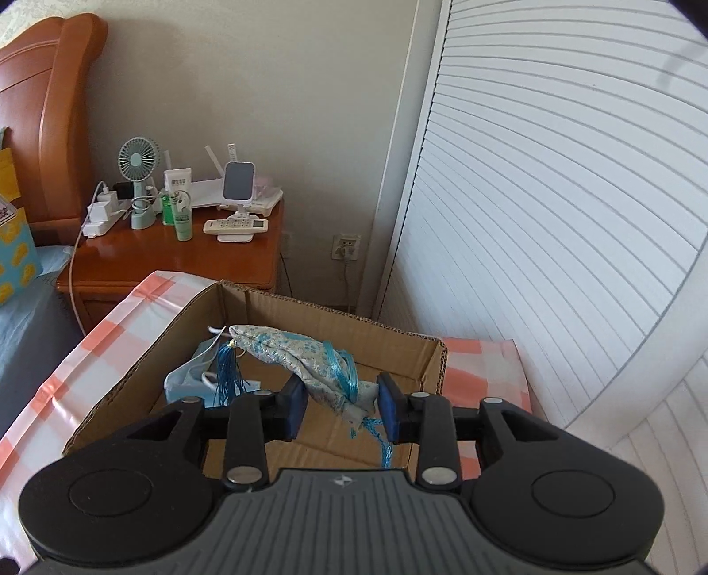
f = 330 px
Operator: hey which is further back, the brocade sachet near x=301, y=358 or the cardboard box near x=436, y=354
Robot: The cardboard box, it's more distant.
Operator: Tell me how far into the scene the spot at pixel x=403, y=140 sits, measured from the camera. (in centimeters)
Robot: That's 83.3 centimeters.
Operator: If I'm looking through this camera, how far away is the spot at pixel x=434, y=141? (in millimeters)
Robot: About 716 millimeters.
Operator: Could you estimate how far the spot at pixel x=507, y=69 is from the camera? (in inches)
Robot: About 15.4 inches from the camera.
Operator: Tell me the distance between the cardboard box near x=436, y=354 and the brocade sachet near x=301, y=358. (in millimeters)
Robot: That's roughly 218 millimeters.
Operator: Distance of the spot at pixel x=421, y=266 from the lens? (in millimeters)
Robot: That's 818 millimeters.
